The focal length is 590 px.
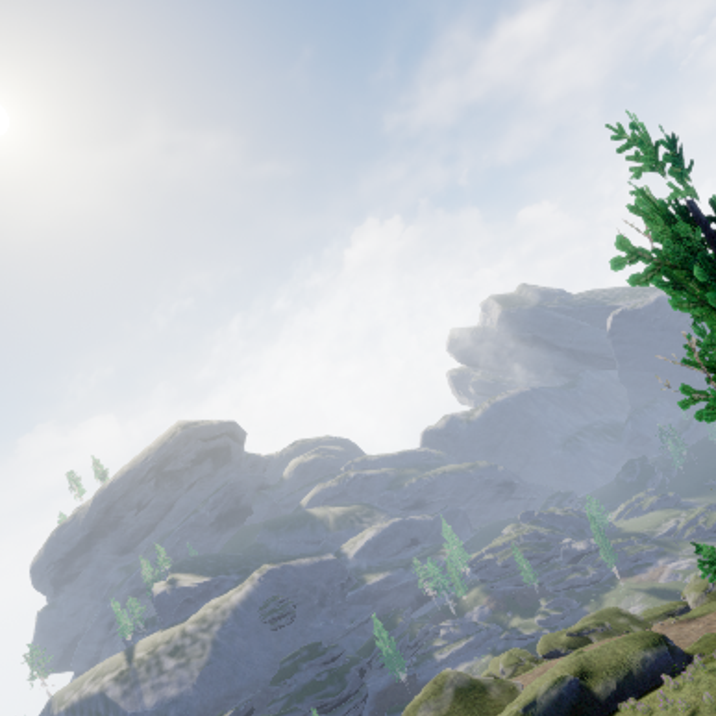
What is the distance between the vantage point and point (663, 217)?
3401mm

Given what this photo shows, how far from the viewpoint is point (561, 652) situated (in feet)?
183

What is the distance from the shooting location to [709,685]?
1018 inches

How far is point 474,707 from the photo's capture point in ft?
124

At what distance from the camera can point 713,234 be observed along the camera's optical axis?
10.5 ft

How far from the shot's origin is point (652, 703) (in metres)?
28.3

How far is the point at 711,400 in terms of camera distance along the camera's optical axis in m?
3.08

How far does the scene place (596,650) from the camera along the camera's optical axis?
3299 centimetres

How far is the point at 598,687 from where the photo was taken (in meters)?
31.2

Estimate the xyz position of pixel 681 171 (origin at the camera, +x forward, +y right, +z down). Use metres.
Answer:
(3.25, 1.78, -1.01)
